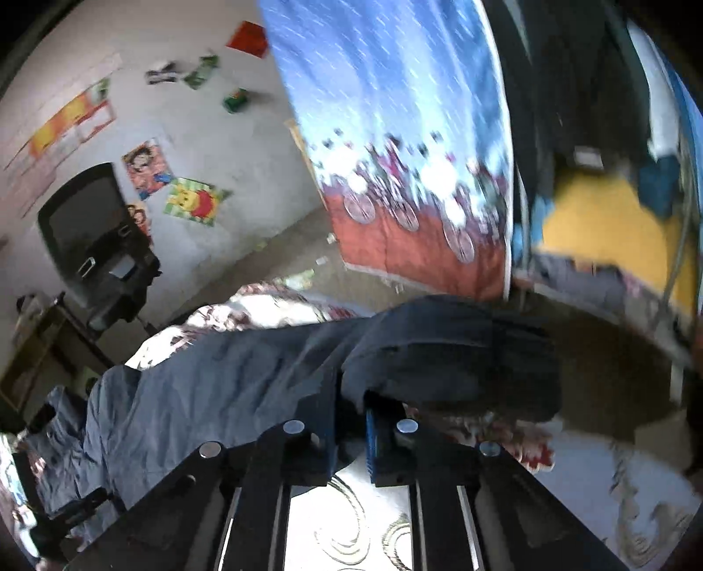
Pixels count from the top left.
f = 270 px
<question>I'd like to know how much farther the point at (x=519, y=138) is than the point at (x=357, y=416) from where the camera is.</question>
<answer>approximately 29.9 centimetres</answer>
<question>Could you work out the distance between the point at (x=519, y=138) and the bedspread located at (x=351, y=518)?</question>
<answer>approximately 65.1 centimetres</answer>
<question>Between the point at (x=384, y=166) and the point at (x=228, y=93), how far is it?</question>
<answer>approximately 158.4 centimetres</answer>
